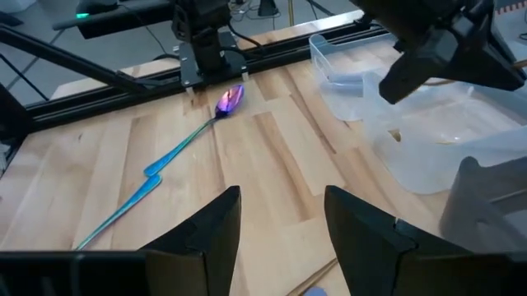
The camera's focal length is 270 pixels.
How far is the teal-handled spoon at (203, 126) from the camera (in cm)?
40.9
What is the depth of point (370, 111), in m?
0.320
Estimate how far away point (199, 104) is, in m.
0.467
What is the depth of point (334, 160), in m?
0.334
